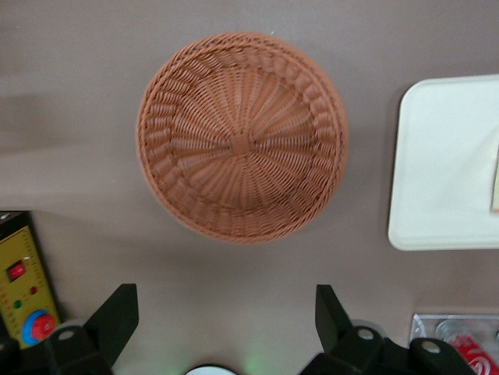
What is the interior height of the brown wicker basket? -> About 1.8 in.
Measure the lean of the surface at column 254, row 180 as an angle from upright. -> About 90 deg.
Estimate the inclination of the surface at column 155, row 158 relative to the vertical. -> About 29 deg.
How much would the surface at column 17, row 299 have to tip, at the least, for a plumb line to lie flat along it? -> About 0 deg.
